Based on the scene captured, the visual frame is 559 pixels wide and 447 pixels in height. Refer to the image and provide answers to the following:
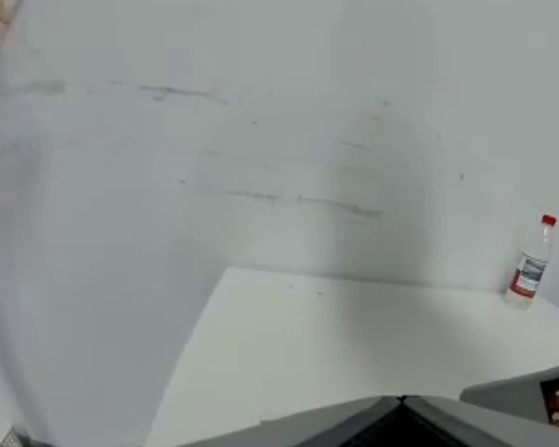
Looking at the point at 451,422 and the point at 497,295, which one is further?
the point at 497,295

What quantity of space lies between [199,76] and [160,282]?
38.0 centimetres

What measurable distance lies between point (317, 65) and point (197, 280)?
1.484 ft

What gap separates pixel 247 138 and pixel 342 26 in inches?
10.51

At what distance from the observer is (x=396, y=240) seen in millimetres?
527

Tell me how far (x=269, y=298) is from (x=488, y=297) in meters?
0.500

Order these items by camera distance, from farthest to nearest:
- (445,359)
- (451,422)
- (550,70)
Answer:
(550,70) → (445,359) → (451,422)

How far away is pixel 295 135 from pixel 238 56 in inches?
6.88

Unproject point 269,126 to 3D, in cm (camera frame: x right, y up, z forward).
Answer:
(-2.3, 17.1, 50.6)

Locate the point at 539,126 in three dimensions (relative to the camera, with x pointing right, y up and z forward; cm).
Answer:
(58.1, 26.2, 44.6)

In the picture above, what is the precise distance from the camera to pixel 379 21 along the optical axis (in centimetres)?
45.0

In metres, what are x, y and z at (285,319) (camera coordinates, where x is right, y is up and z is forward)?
(0.004, -0.136, 0.398)

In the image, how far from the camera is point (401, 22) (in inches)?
17.56

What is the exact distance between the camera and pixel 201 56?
0.492 metres

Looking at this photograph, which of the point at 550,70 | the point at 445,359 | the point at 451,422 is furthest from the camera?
the point at 550,70

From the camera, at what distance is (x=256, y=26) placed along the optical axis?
1.558 ft

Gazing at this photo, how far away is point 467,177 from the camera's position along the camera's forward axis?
0.490 metres

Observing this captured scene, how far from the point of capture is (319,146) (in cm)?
50.6

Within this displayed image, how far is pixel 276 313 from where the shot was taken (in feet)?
1.341

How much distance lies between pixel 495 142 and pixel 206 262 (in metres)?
0.650

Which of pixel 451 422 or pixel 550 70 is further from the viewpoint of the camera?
pixel 550 70

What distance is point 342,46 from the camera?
468mm

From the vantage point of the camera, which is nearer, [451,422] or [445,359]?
[451,422]
